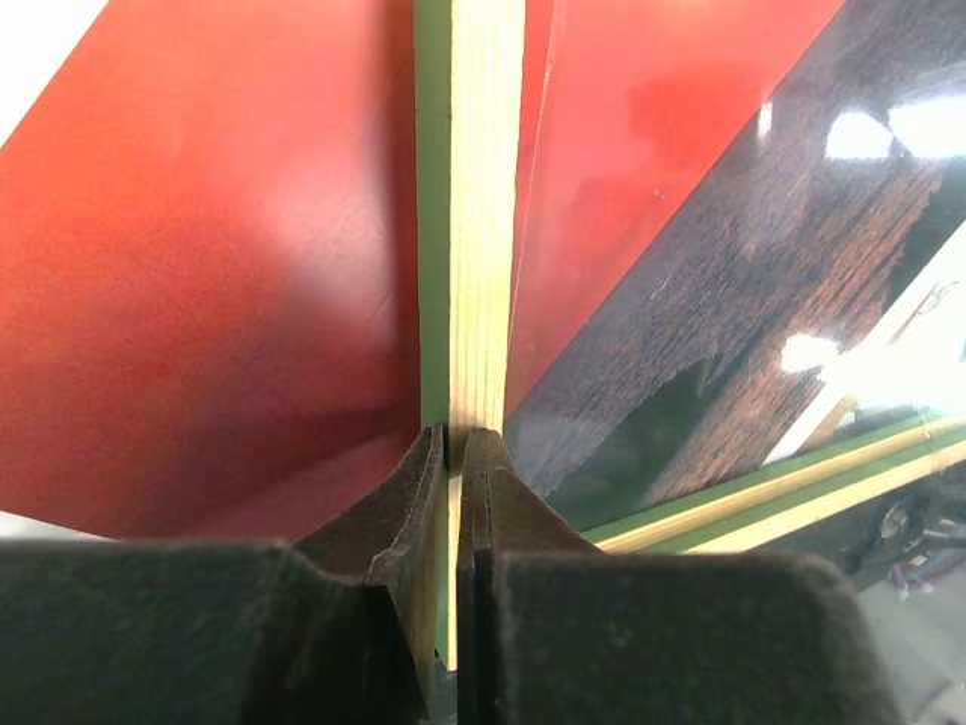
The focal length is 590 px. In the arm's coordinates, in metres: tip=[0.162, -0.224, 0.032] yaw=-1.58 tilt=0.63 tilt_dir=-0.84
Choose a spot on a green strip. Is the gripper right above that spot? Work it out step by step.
Green strip: at (766, 475)
Spot straight below the gripper: (432, 411)
Gap right in the image ≈ 0.157 m
Gap up in the image ≈ -0.076 m
Image right, in the arm's axes = (cos(yaw), sin(yaw)) = (cos(-1.58), sin(-1.58)) = (-0.009, -1.000)
Image up, in the arm's axes = (-sin(yaw), cos(yaw)) = (1.000, -0.009)
Move = gap right · image right + gap up · image up = 0.157 · (-0.009, -1.000) + (-0.076) · (1.000, -0.009) = (-0.077, -0.156) m
New position = tip + move = (0.162, -0.224) + (-0.077, -0.156) = (0.085, -0.380) m
Distance to move = √((-0.077)² + (-0.156)²) = 0.174 m
Lined up (within 0.02 m)? 0.174 ≥ 0.02, so no
